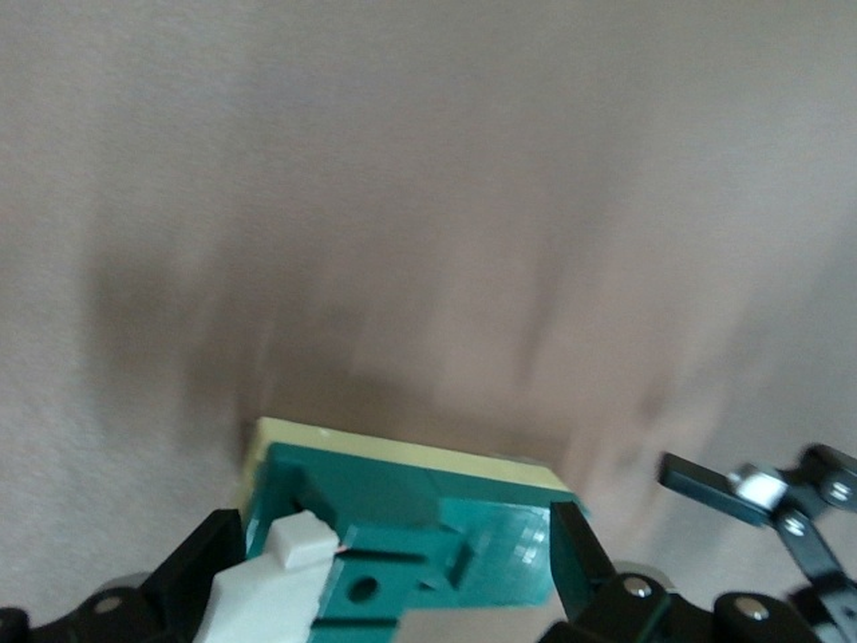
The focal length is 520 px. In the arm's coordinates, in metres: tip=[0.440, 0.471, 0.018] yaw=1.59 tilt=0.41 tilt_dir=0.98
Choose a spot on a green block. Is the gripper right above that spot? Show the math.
Green block: at (430, 517)
Going straight down, the gripper lands at: (397, 512)
Gap right in the image ~ 0.004 m
Gap up in the image ~ 0.011 m
Image right, in the arm's axes = (cos(yaw), sin(yaw)) = (cos(1.59), sin(1.59)) = (-0.019, 1.000)
Image up, in the arm's axes = (-sin(yaw), cos(yaw)) = (-1.000, -0.019)
Move = gap right * image right + gap up * image up = 0.004 * (-0.019, 1.000) + 0.011 * (-1.000, -0.019) = (-0.011, 0.004) m
Target = tip + move = (0.440, 0.471) + (-0.011, 0.004) = (0.429, 0.475) m
Distance to move = sqrt((-0.011)**2 + 0.004**2) = 0.012 m
Lined up (within 0.02 m)? 0.012 < 0.02, so yes
